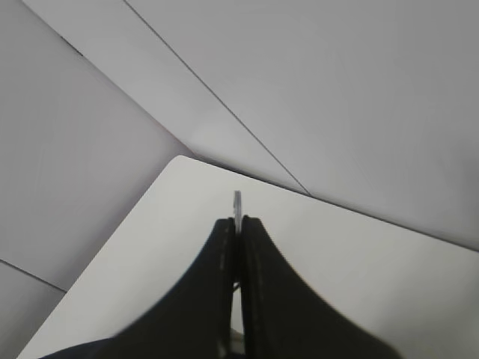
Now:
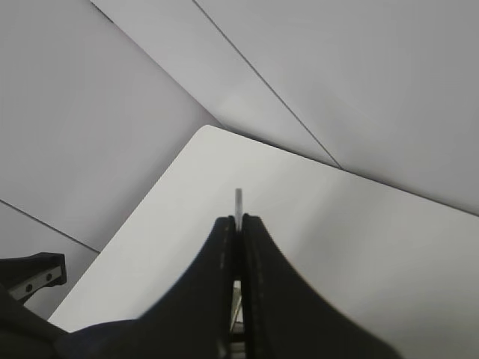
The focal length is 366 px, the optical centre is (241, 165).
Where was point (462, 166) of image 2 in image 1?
[419, 190]
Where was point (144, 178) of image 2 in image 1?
[115, 211]
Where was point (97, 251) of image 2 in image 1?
[64, 290]
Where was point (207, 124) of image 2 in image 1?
[180, 154]
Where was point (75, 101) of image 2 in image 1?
[43, 134]
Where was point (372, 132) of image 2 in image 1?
[335, 160]
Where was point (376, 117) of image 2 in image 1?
[337, 144]
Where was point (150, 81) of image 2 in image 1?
[121, 114]
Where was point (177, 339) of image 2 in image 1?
on the gripper
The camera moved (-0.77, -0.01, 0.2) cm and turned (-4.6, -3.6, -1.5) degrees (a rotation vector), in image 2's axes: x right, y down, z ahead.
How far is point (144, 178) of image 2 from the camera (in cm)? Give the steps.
In image 1: (115, 211)
Lens distortion: small
Corrected for the turn = (115, 211) rotated by (4.6, 3.6, 1.5) degrees = (140, 178)
Shift in x = 140 - 144 = -4 px, too small to triangulate
Depth by eye: about 76.9 cm
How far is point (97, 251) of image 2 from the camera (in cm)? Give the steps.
In image 1: (64, 290)
Lens distortion: small
Corrected for the turn = (64, 290) rotated by (4.6, 3.6, 1.5) degrees = (93, 251)
Shift in x = 93 - 97 = -4 px, too small to triangulate
Depth by eye: about 77.4 cm
